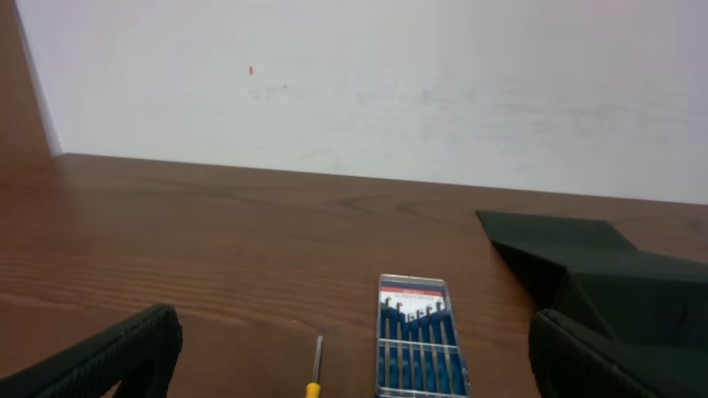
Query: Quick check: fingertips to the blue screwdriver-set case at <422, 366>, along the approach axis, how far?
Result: Approx. 12.4 cm.
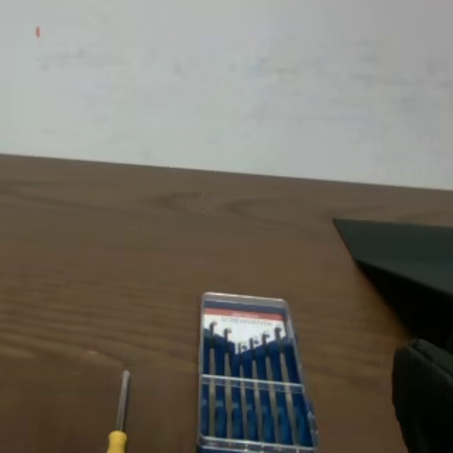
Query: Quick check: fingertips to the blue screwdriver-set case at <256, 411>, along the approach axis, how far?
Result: Approx. 12.4 cm.
